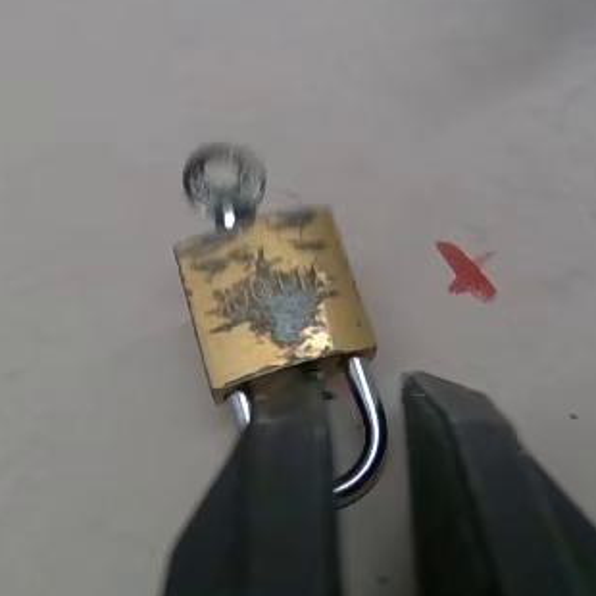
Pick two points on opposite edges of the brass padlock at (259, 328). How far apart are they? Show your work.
Actual span: about 2.5 cm
Edge pixels: (200, 346), (361, 300)
Span in the image = sqrt((361 - 200)^2 + (346 - 300)^2) = 167 px
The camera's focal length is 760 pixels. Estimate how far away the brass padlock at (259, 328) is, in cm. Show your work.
Distance from the camera = focal length * actual span / span in the image = 760 * 2.5 / 167 = 11.4 cm
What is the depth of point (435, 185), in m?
0.15
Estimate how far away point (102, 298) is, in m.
0.14
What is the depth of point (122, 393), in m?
0.12
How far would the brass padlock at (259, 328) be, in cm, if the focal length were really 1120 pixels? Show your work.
Distance from the camera = focal length * actual span / span in the image = 1120 * 2.5 / 167 = 16.8 cm
